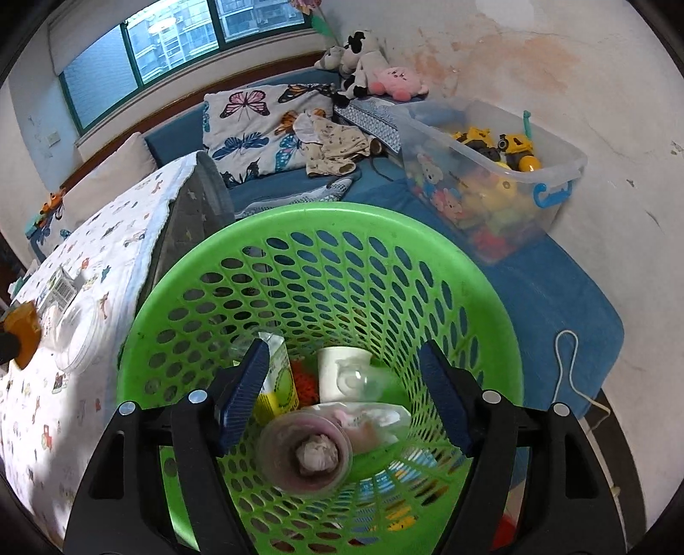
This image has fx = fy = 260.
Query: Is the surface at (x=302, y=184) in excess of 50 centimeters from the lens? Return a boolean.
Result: True
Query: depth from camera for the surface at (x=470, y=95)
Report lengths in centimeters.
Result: 61 centimeters.
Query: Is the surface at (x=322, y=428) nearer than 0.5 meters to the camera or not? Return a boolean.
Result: True
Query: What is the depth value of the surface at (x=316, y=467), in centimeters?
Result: 24 centimeters.
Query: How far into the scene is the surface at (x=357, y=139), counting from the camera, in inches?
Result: 34 inches.
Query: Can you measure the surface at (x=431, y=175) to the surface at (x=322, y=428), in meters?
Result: 0.56 meters.
